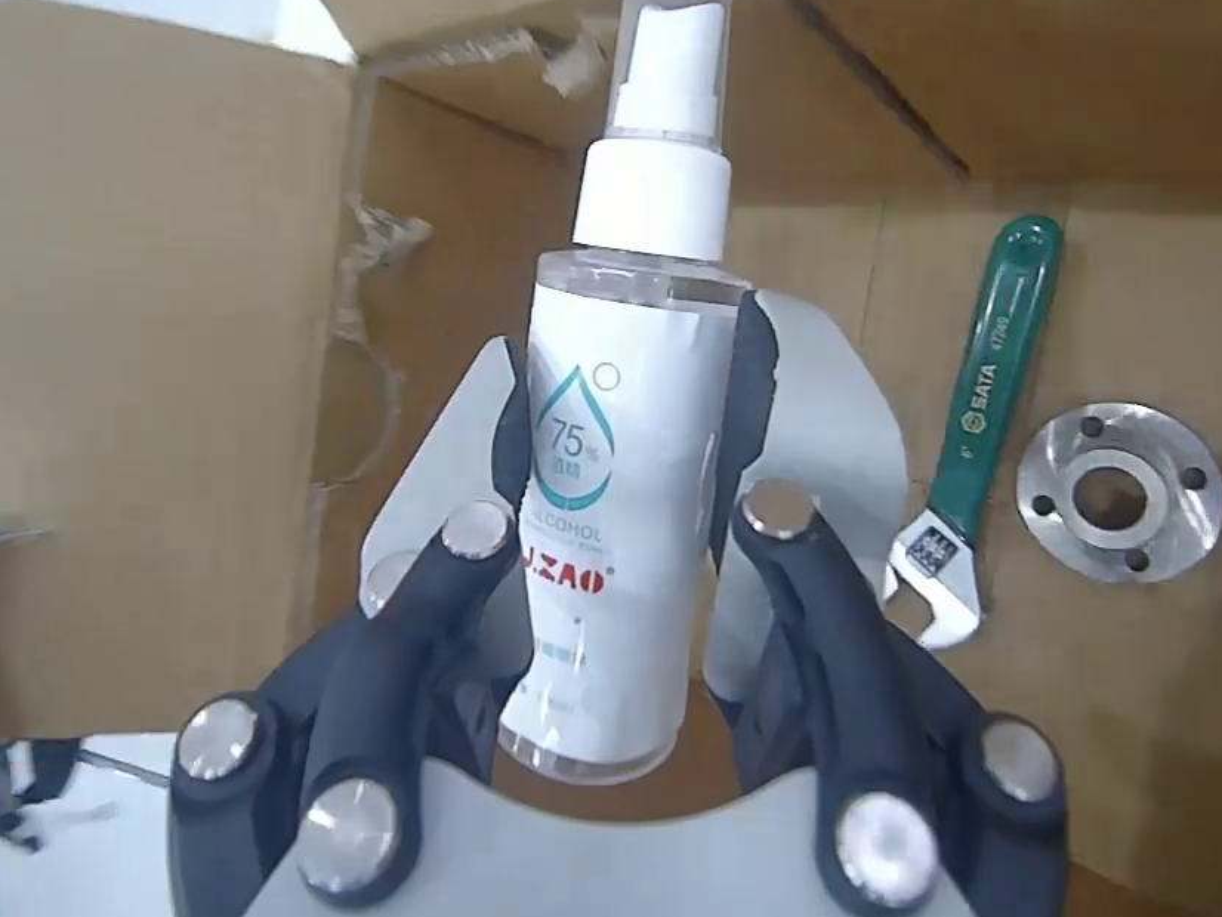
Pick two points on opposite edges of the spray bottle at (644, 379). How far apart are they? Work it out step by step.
True size: about 3.3 cm
Endpoints: (529, 364), (724, 391)
Apparent size = sqrt((724 - 529)^2 + (391 - 364)^2) = 197 px
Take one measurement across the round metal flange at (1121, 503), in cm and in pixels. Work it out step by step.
True size: about 5.5 cm
Endpoints: (1121, 403), (1121, 581)
Apparent size = 581 - 403 = 178 px
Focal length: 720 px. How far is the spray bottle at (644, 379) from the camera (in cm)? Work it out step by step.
Depth = focal length * true size / apparent size = 720 * 3.3 / 197 = 12.1 cm
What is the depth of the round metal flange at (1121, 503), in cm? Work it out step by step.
Depth = focal length * true size / apparent size = 720 * 5.5 / 178 = 22.2 cm
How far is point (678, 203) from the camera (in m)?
0.115
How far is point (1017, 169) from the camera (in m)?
0.229
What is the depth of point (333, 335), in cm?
28.1
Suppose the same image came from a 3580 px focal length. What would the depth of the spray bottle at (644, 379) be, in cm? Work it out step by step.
Depth = focal length * true size / apparent size = 3580 * 3.3 / 197 = 60.0 cm
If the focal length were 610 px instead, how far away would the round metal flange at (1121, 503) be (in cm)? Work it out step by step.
Depth = focal length * true size / apparent size = 610 * 5.5 / 178 = 18.8 cm
